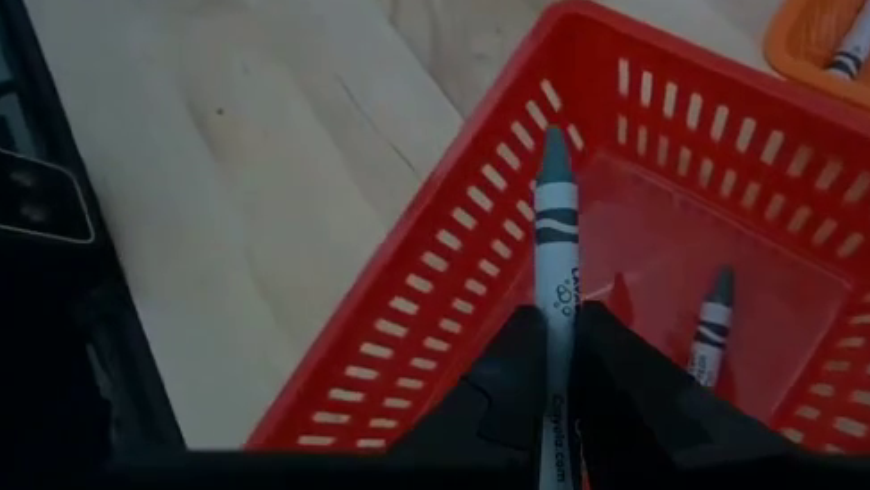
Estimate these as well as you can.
Question: So to get the red basket at (463,274) to the grey crayon at (552,274), are we moving it closer to the camera or farther from the camera?
Answer: closer

Question: Based on the image, should the gripper go right or left to steer clear of the red basket at (463,274)?
Answer: right

